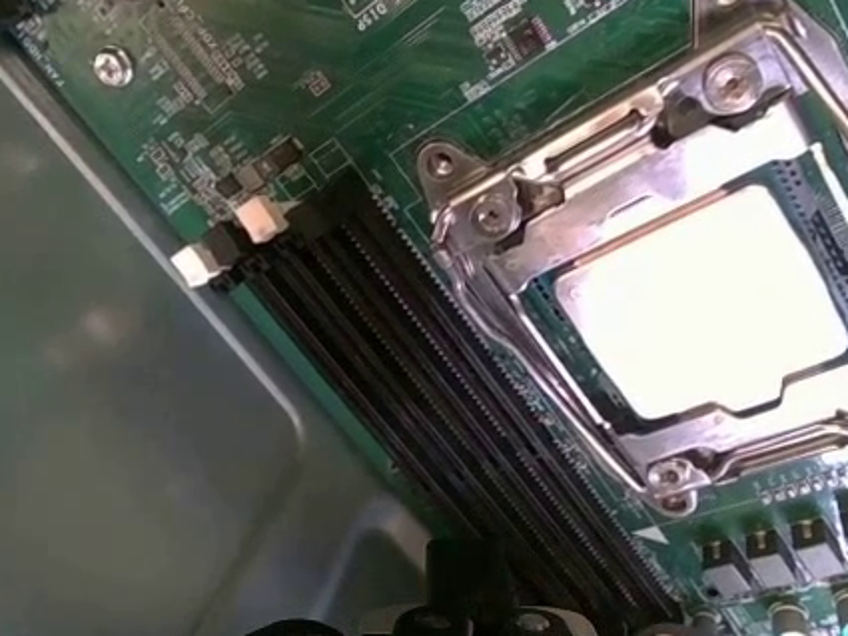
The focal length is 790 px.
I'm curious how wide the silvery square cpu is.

4.2 centimetres

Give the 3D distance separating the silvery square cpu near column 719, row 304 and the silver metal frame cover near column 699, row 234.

1.4 centimetres

